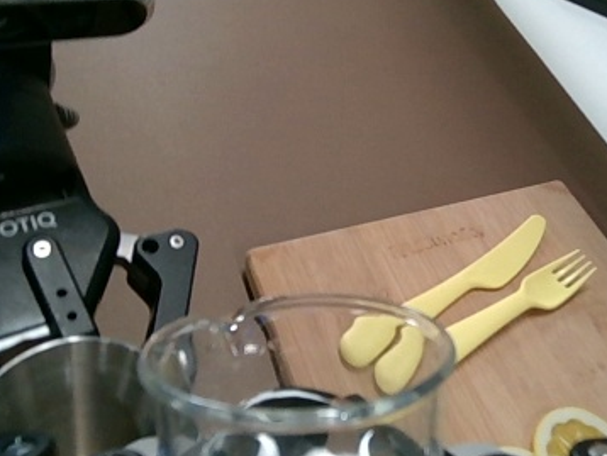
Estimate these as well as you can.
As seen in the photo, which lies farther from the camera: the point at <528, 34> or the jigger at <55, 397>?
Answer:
the point at <528, 34>
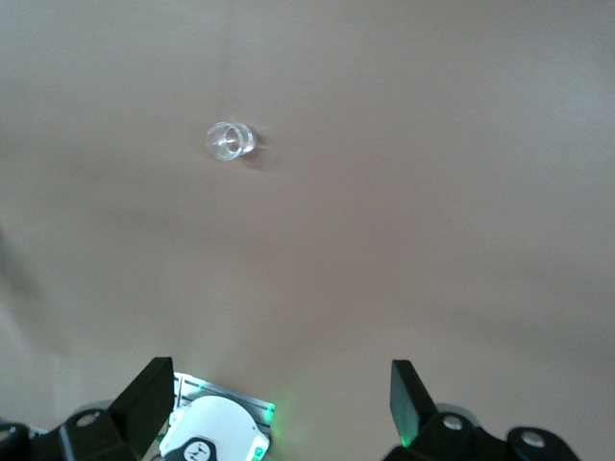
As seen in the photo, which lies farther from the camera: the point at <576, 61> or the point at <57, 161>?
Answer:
the point at <57, 161>
